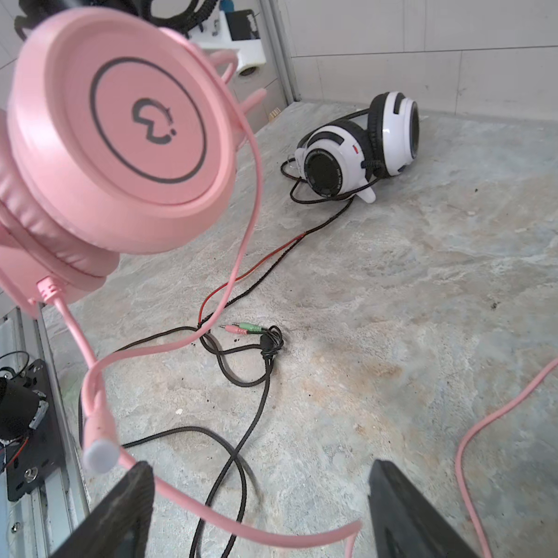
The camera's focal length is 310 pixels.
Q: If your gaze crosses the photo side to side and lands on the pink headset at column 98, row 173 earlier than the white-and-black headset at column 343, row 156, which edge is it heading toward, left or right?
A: Right.
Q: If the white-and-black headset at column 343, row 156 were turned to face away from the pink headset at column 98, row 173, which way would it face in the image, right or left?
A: Right.
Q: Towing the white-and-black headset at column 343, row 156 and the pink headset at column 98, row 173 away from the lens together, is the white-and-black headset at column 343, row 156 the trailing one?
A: No.
